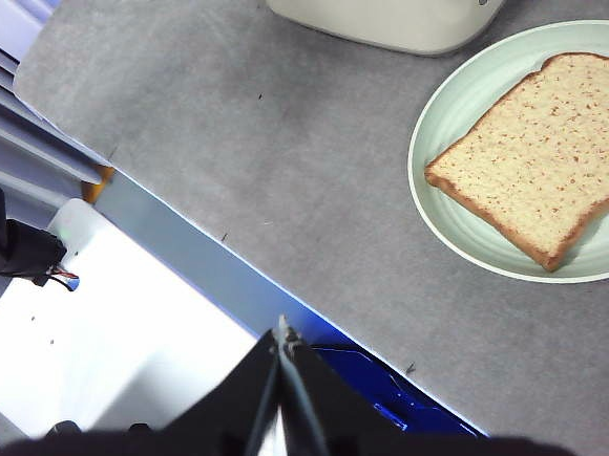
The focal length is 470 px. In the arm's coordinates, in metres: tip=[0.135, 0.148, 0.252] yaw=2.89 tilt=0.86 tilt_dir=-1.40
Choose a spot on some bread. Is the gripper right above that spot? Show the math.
Bread: pixel (528, 168)
Spot straight below the gripper: (426, 407)
Error right in the image ≈ 0.091 m
Error up in the image ≈ 0.156 m
Image right, in the arm's axes = (cos(yaw), sin(yaw)) = (cos(2.89), sin(2.89)) = (-0.969, 0.249)
Image up, in the arm's axes = (-sin(yaw), cos(yaw)) = (-0.249, -0.969)
Move = error right × image right + error up × image up = 0.091 × (-0.969, 0.249) + 0.156 × (-0.249, -0.969) = (-0.127, -0.129) m
New position = tip + move = (0.135, 0.148) + (-0.127, -0.129) = (0.008, 0.019) m
Distance to move = √((-0.127)² + (-0.129)²) = 0.181 m
Lined up (within 0.02 m)? 0.181 ≥ 0.02, so no
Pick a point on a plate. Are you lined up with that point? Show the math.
Plate: pixel (477, 84)
Spot straight below the gripper: (426, 407)
Error right in the image ≈ 0.069 m
Error up in the image ≈ 0.240 m
Image right, in the arm's axes = (cos(yaw), sin(yaw)) = (cos(2.89), sin(2.89)) = (-0.969, 0.249)
Image up, in the arm's axes = (-sin(yaw), cos(yaw)) = (-0.249, -0.969)
Move = error right × image right + error up × image up = 0.069 × (-0.969, 0.249) + 0.240 × (-0.249, -0.969) = (-0.127, -0.215) m
New position = tip + move = (0.135, 0.148) + (-0.127, -0.215) = (0.008, -0.067) m
Distance to move = √((-0.127)² + (-0.215)²) = 0.250 m
Lined up (within 0.02 m)? 0.250 ≥ 0.02, so no
